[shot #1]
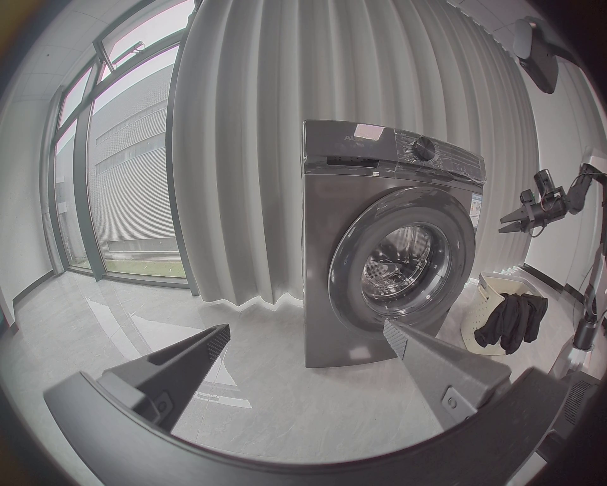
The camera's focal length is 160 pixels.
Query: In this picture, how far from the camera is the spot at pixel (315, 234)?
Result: approx. 39.4 centimetres
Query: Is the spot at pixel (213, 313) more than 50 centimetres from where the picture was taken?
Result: yes
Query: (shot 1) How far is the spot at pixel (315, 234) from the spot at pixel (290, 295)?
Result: approx. 73.8 centimetres
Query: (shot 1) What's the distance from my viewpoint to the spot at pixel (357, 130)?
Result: approx. 31.3 centimetres
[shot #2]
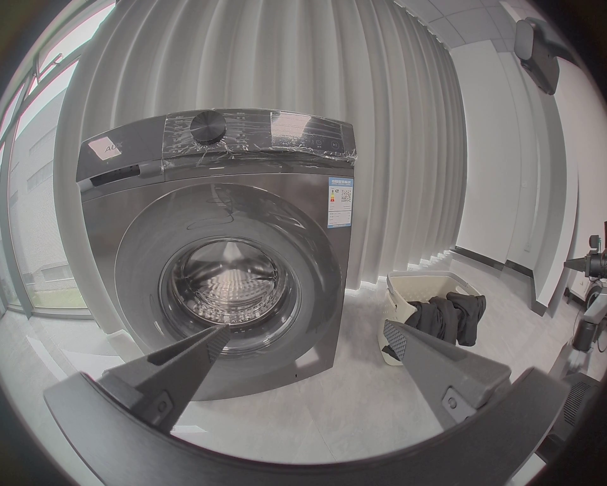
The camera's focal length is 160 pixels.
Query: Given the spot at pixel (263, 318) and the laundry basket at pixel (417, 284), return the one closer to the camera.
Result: the spot at pixel (263, 318)
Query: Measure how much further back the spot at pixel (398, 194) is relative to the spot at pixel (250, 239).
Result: approx. 75.1 centimetres
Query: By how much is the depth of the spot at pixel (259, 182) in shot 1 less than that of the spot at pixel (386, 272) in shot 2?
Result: 51.1 centimetres
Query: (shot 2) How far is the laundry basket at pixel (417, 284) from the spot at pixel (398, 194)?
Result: approx. 67.3 centimetres
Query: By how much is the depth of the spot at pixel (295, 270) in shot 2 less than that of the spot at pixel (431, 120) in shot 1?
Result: 32.2 centimetres
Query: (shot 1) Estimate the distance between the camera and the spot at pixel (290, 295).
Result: approx. 102.9 centimetres
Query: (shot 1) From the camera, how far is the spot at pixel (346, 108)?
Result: approx. 65.0 centimetres
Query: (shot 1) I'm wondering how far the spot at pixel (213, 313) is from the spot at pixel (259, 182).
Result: approx. 82.0 centimetres
